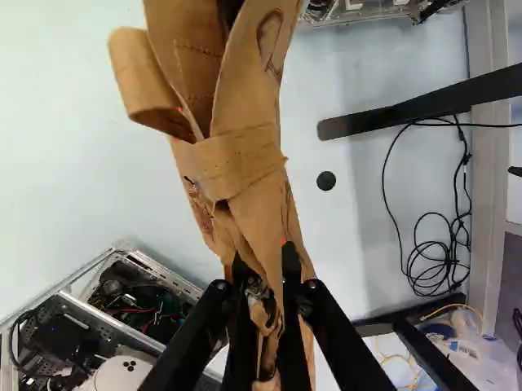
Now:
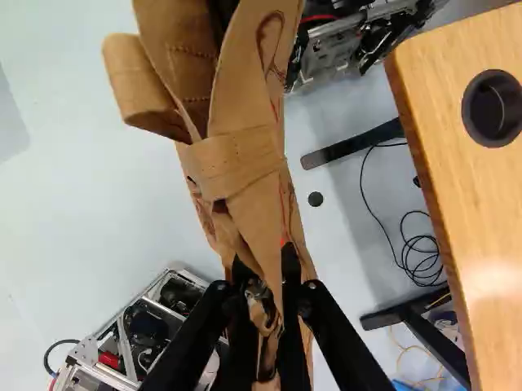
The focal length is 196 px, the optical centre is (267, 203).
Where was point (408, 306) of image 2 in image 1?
[402, 316]
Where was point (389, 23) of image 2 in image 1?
out of view
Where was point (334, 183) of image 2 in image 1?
[352, 164]
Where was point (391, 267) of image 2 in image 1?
[394, 272]
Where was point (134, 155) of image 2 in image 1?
[78, 73]
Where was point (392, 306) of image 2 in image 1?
[385, 314]
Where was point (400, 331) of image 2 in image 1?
[386, 342]
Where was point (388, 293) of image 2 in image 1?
[384, 300]
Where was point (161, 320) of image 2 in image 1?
[88, 329]
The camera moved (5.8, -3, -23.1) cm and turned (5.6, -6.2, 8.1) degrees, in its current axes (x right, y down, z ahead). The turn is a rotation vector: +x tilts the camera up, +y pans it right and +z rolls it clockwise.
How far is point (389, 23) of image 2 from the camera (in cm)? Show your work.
In image 1: out of view, so can't triangulate
Depth ≈ 57.1 cm
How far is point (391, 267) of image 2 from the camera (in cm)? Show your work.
In image 1: (394, 272)
Lens distortion: small
Corrected for the turn = (394, 272) rotated by (-5.6, 6.2, -8.1) degrees = (444, 279)
Shift in x = 444 − 391 = 53 px
Pixels from centre = 444 − 267 = 177 px
Depth = (focal length × move right − pixels from centre × move ahead) ÷ shift = (196 × 5.8 − 177 × (-23.1)) ÷ 53 = (1136.8 − (-4088.7)) ÷ 53 = 5225.5 ÷ 53 = 98.6 cm
